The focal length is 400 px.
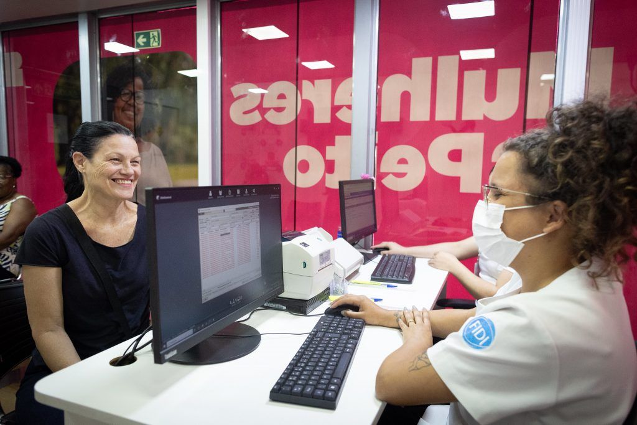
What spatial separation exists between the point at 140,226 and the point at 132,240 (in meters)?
0.10

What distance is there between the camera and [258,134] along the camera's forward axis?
3.72m

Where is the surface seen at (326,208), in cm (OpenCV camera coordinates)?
(7, -3, 355)

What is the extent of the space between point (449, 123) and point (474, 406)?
104 inches

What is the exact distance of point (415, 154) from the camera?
127 inches

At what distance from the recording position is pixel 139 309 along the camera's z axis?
165 centimetres

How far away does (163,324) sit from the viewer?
931 mm

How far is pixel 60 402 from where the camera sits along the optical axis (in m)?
0.94

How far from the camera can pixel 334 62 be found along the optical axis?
3.38 metres

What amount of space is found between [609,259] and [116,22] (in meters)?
4.77

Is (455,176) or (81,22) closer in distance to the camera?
(455,176)

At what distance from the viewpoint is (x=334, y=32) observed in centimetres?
337

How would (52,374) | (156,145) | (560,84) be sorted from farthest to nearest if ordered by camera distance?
(156,145) → (560,84) → (52,374)

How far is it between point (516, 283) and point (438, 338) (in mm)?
1043

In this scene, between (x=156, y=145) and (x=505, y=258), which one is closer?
(x=505, y=258)

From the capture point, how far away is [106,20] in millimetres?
4176

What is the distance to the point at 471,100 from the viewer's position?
3055 millimetres

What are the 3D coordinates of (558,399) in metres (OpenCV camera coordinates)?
(0.48, 0.38, 0.80)

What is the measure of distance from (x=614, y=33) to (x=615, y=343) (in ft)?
9.17

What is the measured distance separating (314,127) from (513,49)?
1652 mm

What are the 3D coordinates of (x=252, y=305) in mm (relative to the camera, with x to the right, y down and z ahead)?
(-219, 306, 1305)

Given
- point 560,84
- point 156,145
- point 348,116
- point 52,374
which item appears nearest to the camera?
point 52,374

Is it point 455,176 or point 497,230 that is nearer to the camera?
point 497,230
